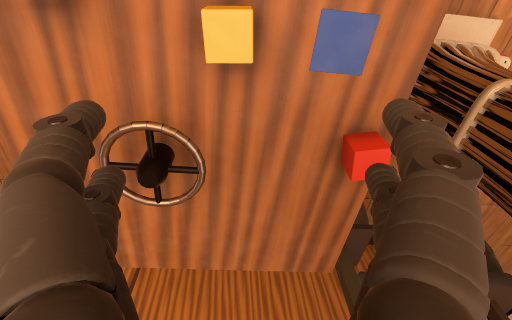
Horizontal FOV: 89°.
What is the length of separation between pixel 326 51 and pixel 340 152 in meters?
0.166

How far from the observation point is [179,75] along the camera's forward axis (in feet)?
1.165

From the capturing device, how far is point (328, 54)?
1.136ft

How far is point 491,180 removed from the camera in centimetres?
60.5

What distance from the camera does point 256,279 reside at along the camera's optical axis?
4.742ft

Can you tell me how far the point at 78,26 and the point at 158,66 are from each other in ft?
0.325

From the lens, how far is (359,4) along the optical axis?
31.6 cm

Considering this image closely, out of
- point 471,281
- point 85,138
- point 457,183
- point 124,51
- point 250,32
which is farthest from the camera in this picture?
point 124,51

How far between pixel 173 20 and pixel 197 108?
0.115m

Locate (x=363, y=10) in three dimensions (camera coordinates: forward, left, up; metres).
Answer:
(0.320, -0.132, 0.183)

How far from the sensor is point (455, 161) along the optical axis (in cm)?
7.4

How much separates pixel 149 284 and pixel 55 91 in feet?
4.192

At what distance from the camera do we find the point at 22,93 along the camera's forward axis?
1.183 ft

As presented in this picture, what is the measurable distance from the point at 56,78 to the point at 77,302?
41.3 cm

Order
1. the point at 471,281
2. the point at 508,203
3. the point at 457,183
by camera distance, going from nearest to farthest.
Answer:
the point at 471,281, the point at 457,183, the point at 508,203

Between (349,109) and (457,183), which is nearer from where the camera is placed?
(457,183)

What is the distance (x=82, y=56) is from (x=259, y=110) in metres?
0.242

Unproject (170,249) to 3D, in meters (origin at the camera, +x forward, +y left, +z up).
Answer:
(0.556, 0.182, -0.190)

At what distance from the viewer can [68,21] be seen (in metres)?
0.315

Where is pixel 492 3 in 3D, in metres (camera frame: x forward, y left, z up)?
(1.029, -0.932, 0.617)

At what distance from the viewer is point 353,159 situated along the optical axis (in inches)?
14.95

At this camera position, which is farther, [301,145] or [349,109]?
[301,145]

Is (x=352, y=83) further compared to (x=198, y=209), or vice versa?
(x=198, y=209)
